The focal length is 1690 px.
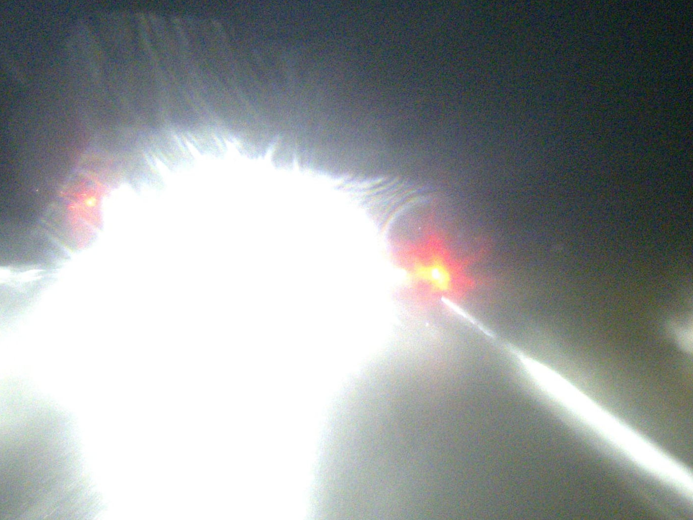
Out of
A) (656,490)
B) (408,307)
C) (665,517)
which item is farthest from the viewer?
(408,307)

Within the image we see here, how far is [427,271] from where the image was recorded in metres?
27.4

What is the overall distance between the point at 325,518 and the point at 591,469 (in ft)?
8.39

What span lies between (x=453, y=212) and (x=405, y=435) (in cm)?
1480

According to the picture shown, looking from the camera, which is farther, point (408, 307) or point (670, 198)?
point (670, 198)

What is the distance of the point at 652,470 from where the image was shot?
35.9 ft

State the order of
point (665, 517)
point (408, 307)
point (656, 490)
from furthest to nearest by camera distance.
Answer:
point (408, 307)
point (656, 490)
point (665, 517)

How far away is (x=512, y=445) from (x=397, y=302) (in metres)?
15.0

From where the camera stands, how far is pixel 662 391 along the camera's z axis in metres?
13.8

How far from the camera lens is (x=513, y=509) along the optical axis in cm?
925

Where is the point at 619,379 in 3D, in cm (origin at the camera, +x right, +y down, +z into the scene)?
(252, 109, 1551)

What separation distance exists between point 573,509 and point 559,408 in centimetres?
615

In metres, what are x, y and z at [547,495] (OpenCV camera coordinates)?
(1.17, 1.36, 9.82)

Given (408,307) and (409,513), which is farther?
(408,307)

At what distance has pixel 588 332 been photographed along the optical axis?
20821mm

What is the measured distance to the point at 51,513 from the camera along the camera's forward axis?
9.29 meters

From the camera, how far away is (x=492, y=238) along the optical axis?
27327 millimetres

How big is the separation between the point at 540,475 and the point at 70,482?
2960 mm

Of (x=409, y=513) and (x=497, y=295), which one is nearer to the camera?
(x=409, y=513)

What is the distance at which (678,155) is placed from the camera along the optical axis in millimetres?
42955

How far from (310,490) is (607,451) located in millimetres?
3184

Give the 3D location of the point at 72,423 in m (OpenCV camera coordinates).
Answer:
(-2.22, 1.31, 13.75)

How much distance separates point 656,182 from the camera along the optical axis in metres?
38.9
